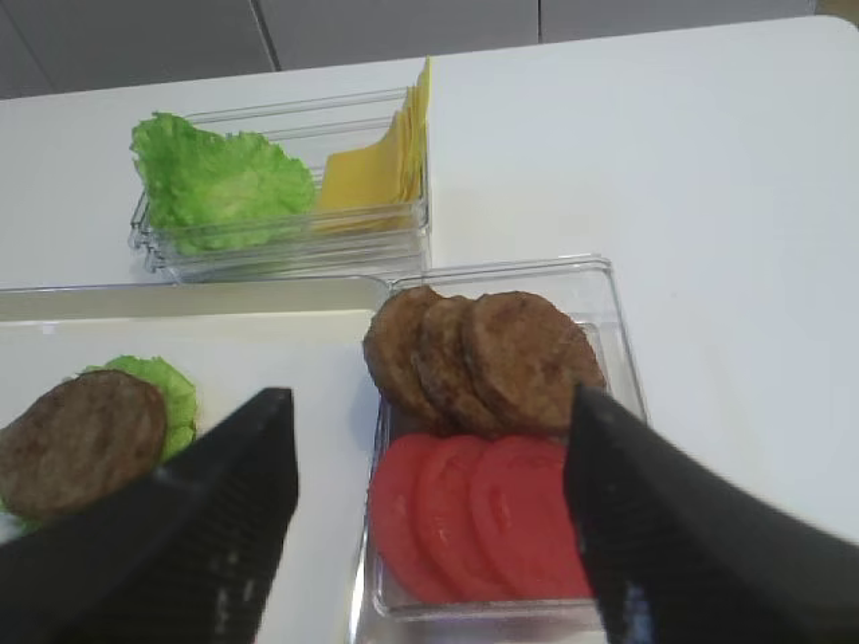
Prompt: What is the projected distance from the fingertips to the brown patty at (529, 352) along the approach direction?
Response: about 22.2 centimeters

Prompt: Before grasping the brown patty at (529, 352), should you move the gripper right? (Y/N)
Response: Y

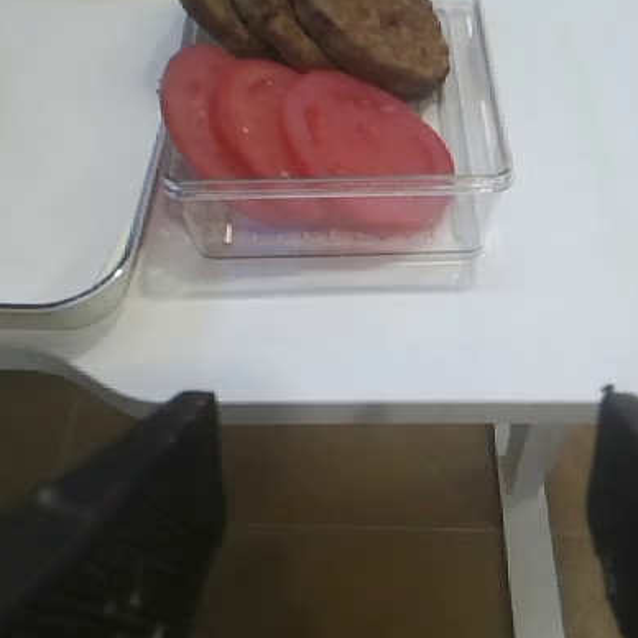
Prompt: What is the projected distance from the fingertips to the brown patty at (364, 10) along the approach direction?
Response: about 29.5 centimeters

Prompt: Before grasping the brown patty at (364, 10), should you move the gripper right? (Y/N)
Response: N

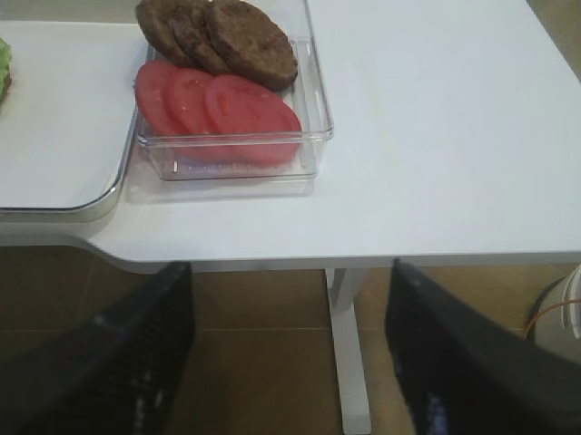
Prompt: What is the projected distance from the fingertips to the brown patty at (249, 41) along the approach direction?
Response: about 29.1 centimeters

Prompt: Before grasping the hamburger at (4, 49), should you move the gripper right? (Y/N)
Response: N

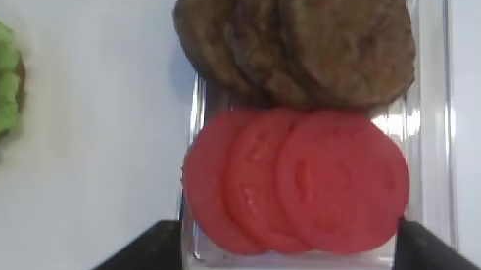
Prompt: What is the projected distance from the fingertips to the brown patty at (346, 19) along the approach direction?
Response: about 16.6 centimeters

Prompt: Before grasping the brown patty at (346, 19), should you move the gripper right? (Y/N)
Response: Y

